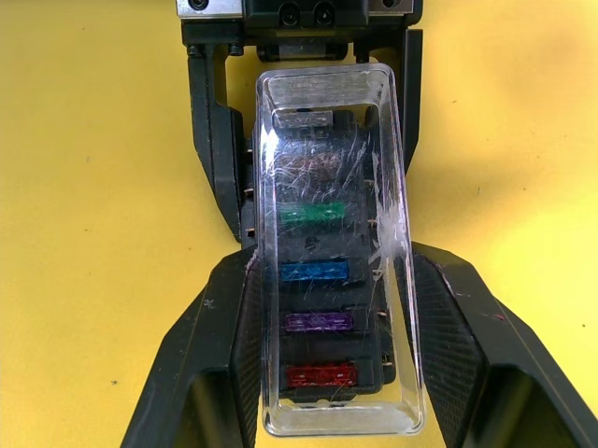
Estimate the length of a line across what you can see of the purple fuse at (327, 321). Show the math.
Real span: about 1.8 cm
Edges: (284, 323), (352, 321)
Span in the image = sqrt((352 - 284)^2 + (323 - 321)^2) = 68 px
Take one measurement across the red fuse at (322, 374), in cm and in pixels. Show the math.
Real span: about 1.7 cm
Edges: (287, 376), (356, 374)
Span in the image = sqrt((356 - 287)^2 + (376 - 374)^2) = 69 px
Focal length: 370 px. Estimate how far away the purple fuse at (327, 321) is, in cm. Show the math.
Depth = focal length * real span / span in the image = 370 * 1.8 / 68 = 9.8 cm
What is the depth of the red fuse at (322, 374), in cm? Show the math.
Depth = focal length * real span / span in the image = 370 * 1.7 / 69 = 9.1 cm
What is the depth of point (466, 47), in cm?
15.7
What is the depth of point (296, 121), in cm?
10.4
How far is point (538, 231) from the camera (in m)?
0.141
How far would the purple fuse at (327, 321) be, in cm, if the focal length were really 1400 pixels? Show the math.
Depth = focal length * real span / span in the image = 1400 * 1.8 / 68 = 37.1 cm
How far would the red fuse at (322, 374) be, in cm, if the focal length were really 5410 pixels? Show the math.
Depth = focal length * real span / span in the image = 5410 * 1.7 / 69 = 133.3 cm
